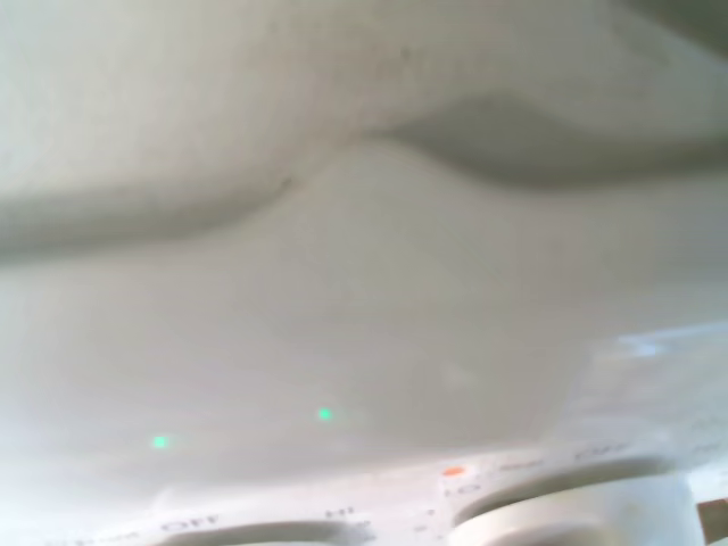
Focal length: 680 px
[request] Determine whether the surface at (204, 362) is positioned at a distance of less than 10 centimetres from the camera. (Y/N)
[reply] Y
[request] Determine whether the surface at (294, 192) is positioned at a distance of less than 4 centimetres from the camera. (Y/N)
[reply] N
[request] Determine whether the surface at (208, 299) is positioned at a distance of less than 17 centimetres from the camera. (Y/N)
[reply] Y
[request] Determine whether the surface at (29, 63) is positioned at a distance of less than 20 centimetres from the camera. (Y/N)
[reply] Y
[request] Determine whether the surface at (223, 89) is positioned at a distance of less than 20 centimetres from the camera. (Y/N)
[reply] Y
[request] Determine whether the surface at (264, 114) is positioned at a distance of less than 4 centimetres from the camera. (Y/N)
[reply] N
[request] Guess how far the surface at (451, 440) is from the lens. Round it. Write numbers in words.
[reply] Ten centimetres
